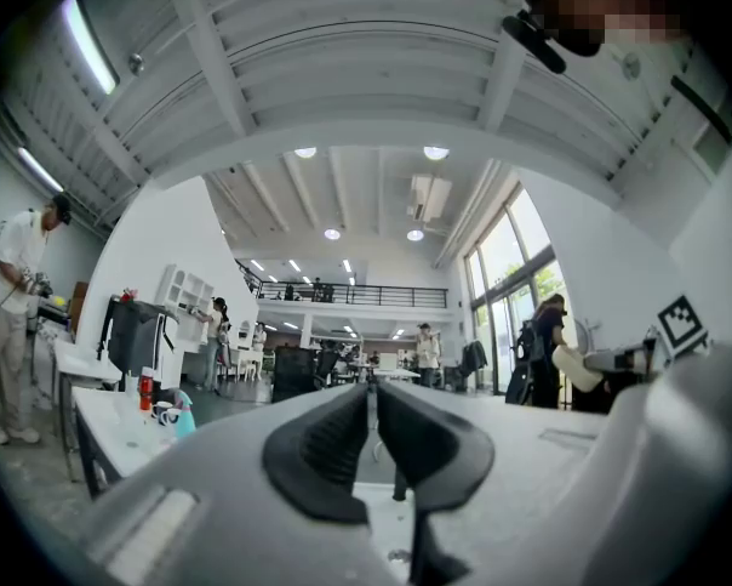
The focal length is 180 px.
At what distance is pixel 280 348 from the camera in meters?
1.944

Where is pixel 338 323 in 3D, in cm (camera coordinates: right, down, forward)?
(-107.9, 120.6, 715.2)

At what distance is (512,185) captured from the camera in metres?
2.896

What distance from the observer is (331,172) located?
15.485ft

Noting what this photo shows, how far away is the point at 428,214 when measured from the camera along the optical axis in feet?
15.839

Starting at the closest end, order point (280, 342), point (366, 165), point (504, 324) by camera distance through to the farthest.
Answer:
1. point (504, 324)
2. point (366, 165)
3. point (280, 342)

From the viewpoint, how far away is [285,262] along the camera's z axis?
7.633 meters

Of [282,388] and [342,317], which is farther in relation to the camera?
[342,317]

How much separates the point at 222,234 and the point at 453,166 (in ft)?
18.412

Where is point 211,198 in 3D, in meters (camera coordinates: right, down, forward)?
(-5.402, -3.313, 4.851)

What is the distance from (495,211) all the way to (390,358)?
162.55 inches

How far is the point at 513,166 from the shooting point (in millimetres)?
2556

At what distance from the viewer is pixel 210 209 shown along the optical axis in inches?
106.19

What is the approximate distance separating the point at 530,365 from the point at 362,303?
5218 millimetres

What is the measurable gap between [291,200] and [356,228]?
2.594m

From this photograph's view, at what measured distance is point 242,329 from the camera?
4.095m

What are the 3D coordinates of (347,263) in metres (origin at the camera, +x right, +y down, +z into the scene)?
(-0.780, -1.217, 7.536)

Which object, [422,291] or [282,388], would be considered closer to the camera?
[282,388]

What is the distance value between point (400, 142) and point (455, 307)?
18.016 feet

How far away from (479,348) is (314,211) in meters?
6.690

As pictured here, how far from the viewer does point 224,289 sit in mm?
3317

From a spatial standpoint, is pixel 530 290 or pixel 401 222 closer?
pixel 530 290

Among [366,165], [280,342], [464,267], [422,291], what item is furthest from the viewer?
[280,342]
